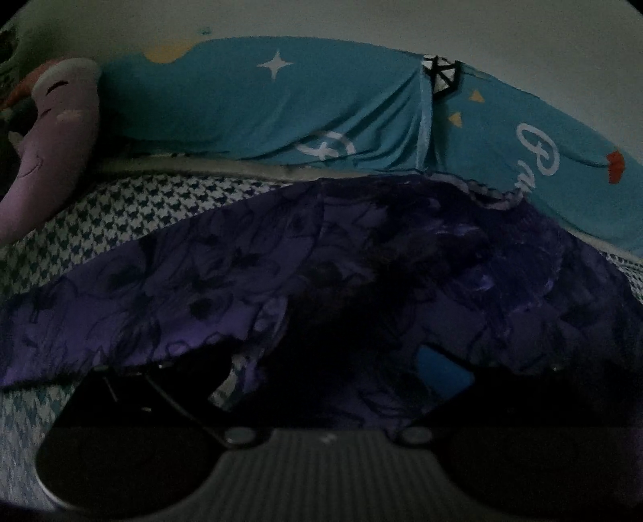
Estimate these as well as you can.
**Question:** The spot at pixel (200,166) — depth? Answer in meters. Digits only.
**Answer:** 0.34

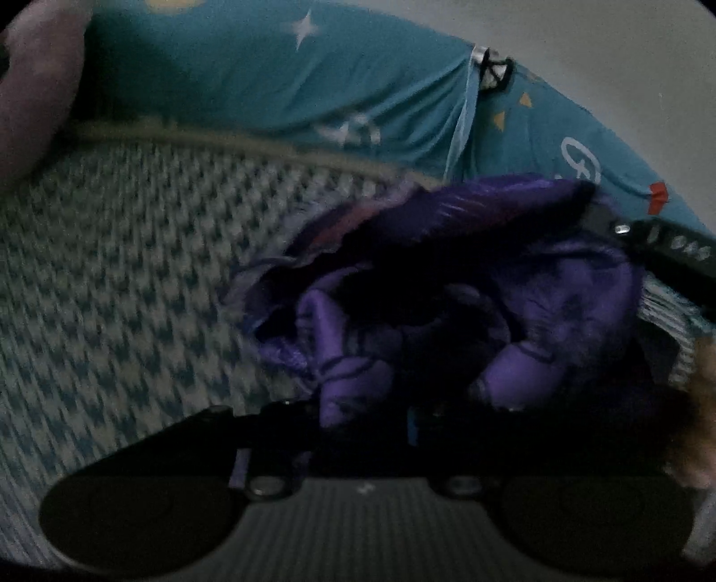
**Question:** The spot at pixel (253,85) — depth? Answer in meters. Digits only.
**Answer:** 0.28

